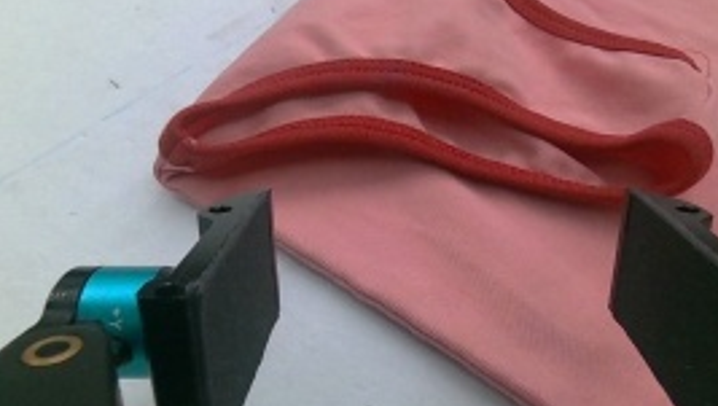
40 cm: is pixel (x=385, y=17) farther than that from the camera?

no

Which one's nearer, pixel (x=254, y=321) or pixel (x=428, y=159)?

Pixel (x=254, y=321) is nearer.

Report the point-to-point distance between pixel (x=412, y=122) and pixel (x=192, y=1). Round it.

I get 12 cm.

What is the depth value of pixel (x=644, y=1)? Round it.

Roughly 23 cm from the viewpoint.

